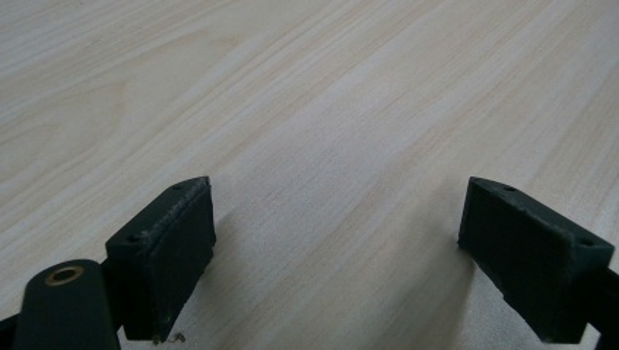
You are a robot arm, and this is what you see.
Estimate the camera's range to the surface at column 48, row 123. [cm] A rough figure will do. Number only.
13
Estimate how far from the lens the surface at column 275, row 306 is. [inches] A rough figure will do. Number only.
4
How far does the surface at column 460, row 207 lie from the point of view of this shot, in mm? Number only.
111
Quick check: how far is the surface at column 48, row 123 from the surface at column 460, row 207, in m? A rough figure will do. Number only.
0.16
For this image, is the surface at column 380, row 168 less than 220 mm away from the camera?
Yes.
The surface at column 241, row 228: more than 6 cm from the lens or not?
Yes.
